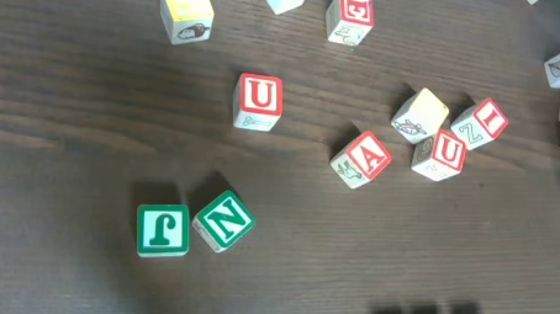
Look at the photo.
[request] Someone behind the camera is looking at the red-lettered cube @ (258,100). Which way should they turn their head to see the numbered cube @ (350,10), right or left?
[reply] right
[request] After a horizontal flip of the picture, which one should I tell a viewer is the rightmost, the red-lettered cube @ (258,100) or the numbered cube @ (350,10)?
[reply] the red-lettered cube
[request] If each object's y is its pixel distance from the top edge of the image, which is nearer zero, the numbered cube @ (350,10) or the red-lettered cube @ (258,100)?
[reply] the numbered cube
